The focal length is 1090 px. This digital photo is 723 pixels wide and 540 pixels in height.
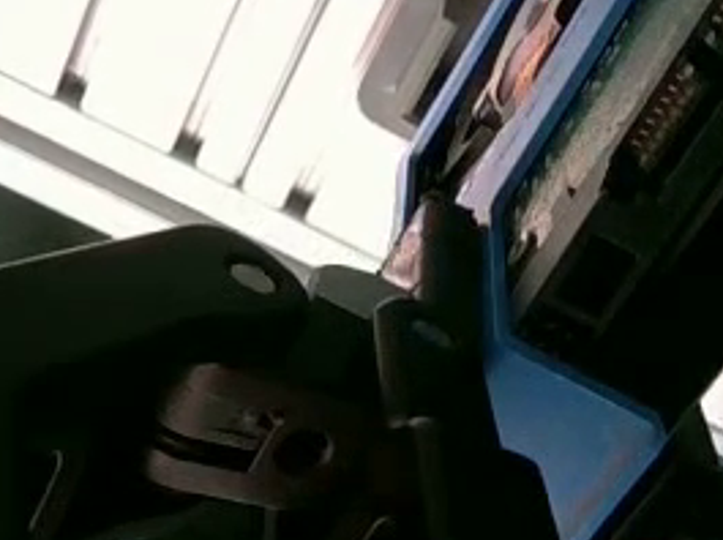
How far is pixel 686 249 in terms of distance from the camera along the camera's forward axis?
0.13 metres

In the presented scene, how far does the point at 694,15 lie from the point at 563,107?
0.04m

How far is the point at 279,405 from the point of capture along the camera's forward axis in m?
0.11

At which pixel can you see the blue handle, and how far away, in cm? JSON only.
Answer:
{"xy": [557, 435], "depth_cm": 13.3}

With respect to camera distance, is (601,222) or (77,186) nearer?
(601,222)

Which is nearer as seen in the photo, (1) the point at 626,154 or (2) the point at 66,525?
(2) the point at 66,525

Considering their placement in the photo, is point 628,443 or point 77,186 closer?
point 628,443

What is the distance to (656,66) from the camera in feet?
0.41

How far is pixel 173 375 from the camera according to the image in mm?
104

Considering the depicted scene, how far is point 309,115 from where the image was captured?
35.9cm

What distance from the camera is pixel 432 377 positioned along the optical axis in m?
0.11

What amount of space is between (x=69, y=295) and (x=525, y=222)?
72mm

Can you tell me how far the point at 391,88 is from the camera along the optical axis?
1.121 feet

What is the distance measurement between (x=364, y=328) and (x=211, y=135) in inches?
9.94

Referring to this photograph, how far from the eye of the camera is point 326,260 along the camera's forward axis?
0.38 m

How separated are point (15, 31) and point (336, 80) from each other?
0.10 metres

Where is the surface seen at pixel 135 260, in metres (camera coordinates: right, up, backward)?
(-0.022, 0.001, -0.109)

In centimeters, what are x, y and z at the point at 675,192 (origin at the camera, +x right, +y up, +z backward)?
(3.6, 0.9, -12.5)
